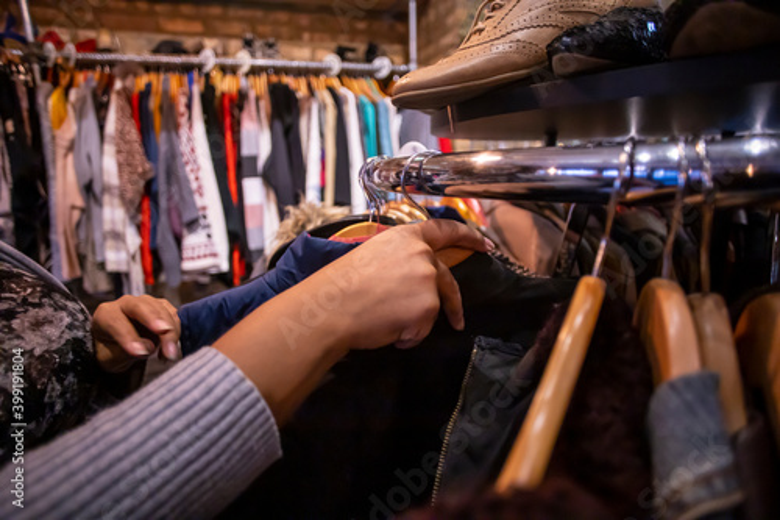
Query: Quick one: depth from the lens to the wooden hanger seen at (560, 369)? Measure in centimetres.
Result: 37.4 cm
